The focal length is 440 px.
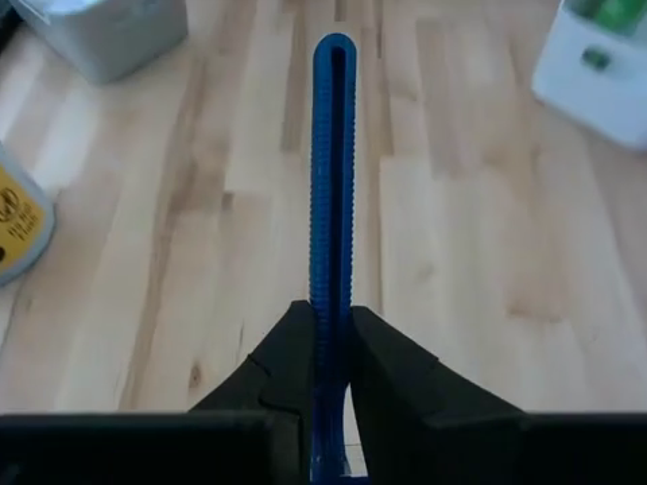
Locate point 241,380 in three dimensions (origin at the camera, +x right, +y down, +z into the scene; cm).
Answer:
(-1.3, 2.1, 6.6)

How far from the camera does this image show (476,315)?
0.32 meters

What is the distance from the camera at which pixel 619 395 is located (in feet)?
0.96

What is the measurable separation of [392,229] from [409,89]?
0.16 metres

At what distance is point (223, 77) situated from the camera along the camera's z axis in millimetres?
432

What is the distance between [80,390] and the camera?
0.28 meters

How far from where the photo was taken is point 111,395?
281 millimetres

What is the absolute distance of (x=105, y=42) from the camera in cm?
39.0

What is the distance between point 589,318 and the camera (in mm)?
319

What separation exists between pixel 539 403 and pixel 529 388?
0.01 m

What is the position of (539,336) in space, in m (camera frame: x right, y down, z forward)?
(0.149, 0.065, 0.312)

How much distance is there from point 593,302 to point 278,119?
0.965ft

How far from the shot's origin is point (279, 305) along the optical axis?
1.038ft

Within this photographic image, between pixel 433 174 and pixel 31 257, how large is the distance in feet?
1.09

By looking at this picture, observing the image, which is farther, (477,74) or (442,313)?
(477,74)

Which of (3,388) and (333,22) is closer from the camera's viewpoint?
(3,388)

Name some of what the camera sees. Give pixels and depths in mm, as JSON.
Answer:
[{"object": "thin razor", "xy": [332, 175], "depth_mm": 101}]

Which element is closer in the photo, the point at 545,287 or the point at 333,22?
the point at 545,287
